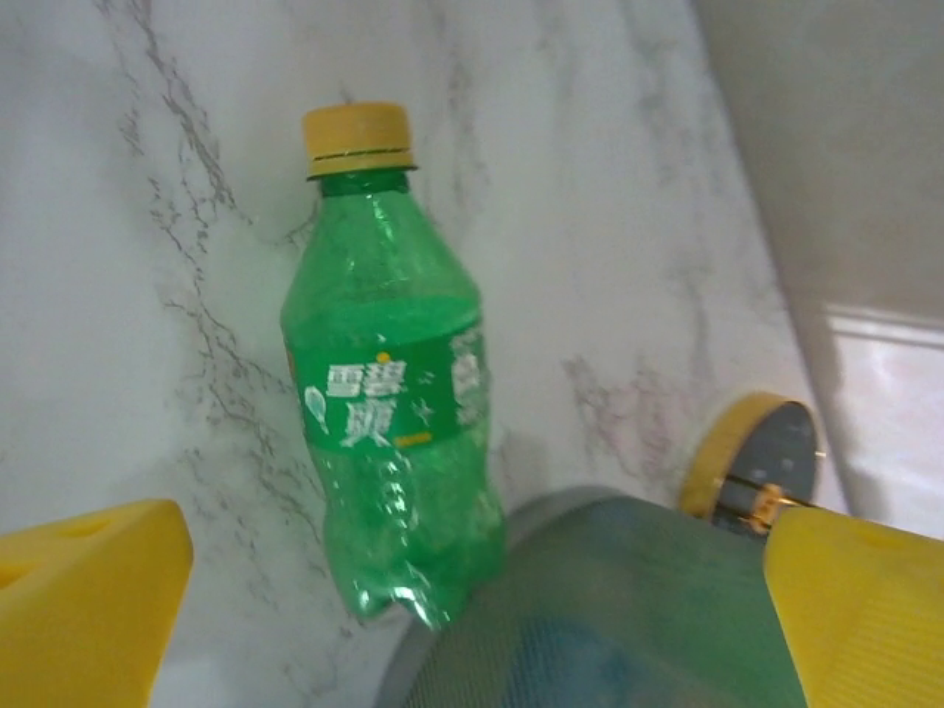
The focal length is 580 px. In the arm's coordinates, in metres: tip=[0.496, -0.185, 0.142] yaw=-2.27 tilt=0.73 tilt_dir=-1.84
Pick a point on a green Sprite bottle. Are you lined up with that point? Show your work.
Green Sprite bottle: at (387, 413)
Going straight down, the gripper lands at: (241, 374)
Offset right in the picture ≈ 0.021 m
Offset up in the picture ≈ -0.002 m
Picture right, in the arm's axes = (cos(yaw), sin(yaw)) = (cos(-2.27), sin(-2.27)) = (-0.644, -0.765)
Picture up, in the arm's axes = (-sin(yaw), cos(yaw)) = (0.765, -0.644)
Move = offset right × picture right + offset up × picture up = 0.021 × (-0.644, -0.765) + (-0.002) × (0.765, -0.644) = (-0.015, -0.015) m
New position = tip + move = (0.496, -0.185) + (-0.015, -0.015) = (0.481, -0.200) m
Distance to move = √((-0.015)² + (-0.015)²) = 0.021 m
Lined up (within 0.02 m)? 0.021 ≥ 0.02, so no
